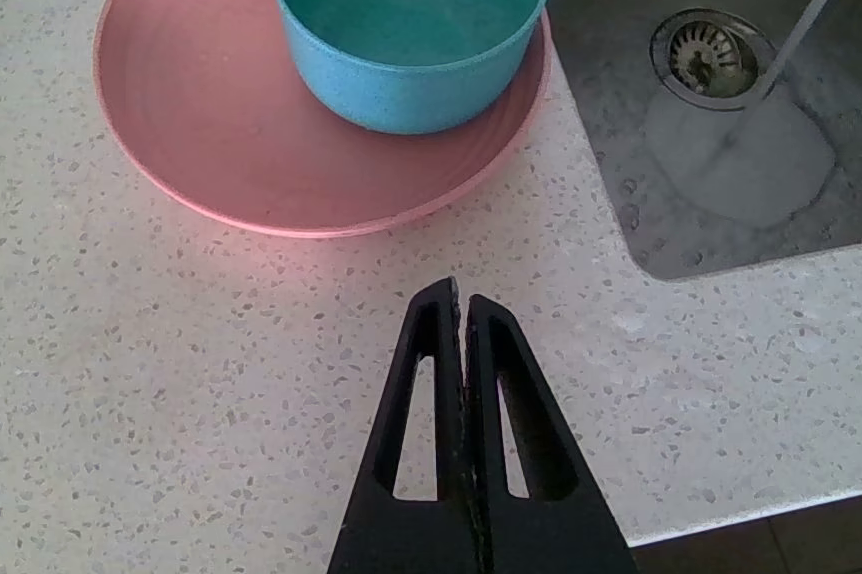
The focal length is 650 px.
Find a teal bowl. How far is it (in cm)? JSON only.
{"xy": [411, 34], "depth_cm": 30.7}
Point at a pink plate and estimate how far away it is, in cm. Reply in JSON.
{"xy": [224, 127], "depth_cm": 29.4}
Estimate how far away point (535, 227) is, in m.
0.291
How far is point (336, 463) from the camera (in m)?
0.255
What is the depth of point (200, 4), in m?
0.312
